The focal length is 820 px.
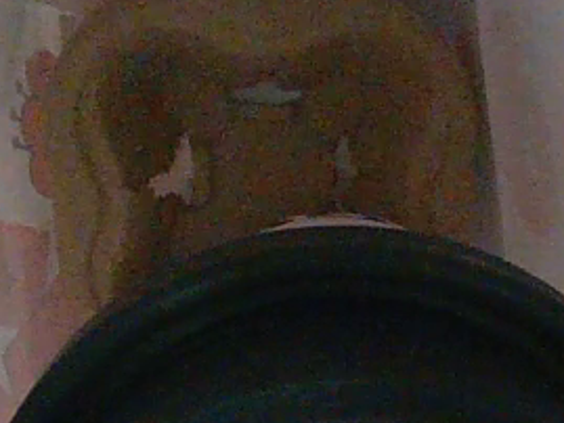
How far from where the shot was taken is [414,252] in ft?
0.273

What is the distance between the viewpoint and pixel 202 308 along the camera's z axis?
0.279 feet

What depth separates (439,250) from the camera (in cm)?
8.3

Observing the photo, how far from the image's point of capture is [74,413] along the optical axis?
0.087 m

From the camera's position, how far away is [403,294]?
3.28 inches

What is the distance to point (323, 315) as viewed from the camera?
0.273ft

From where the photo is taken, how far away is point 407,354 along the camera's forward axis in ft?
0.253

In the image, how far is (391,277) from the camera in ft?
0.273

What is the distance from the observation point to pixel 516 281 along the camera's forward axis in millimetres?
84
